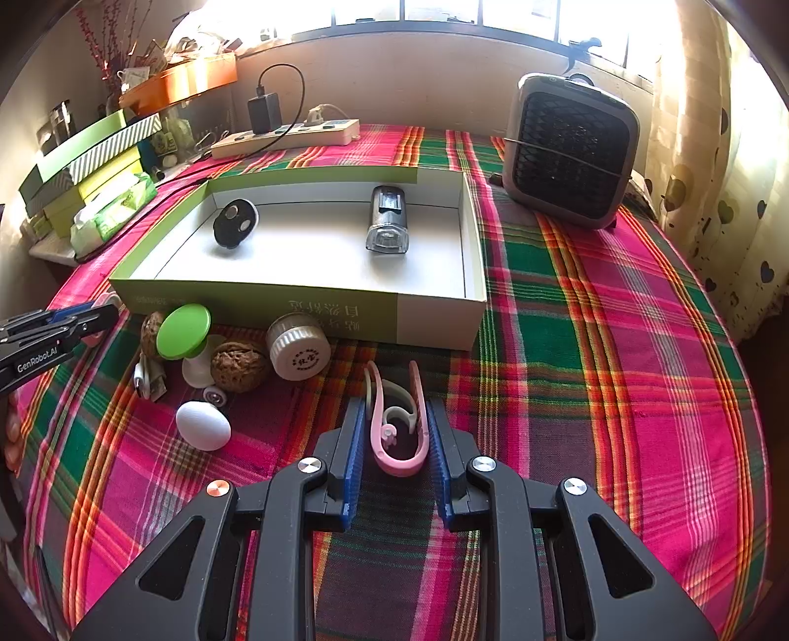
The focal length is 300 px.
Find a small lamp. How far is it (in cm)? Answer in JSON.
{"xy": [388, 220], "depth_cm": 18.5}
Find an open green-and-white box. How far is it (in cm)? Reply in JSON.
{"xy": [247, 306], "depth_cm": 13.8}
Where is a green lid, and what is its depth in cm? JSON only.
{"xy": [184, 329], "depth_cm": 12.0}
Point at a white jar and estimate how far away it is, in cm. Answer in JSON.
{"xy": [299, 353], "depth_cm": 12.3}
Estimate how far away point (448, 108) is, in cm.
44.3
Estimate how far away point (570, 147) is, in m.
0.183
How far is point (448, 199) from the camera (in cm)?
22.7
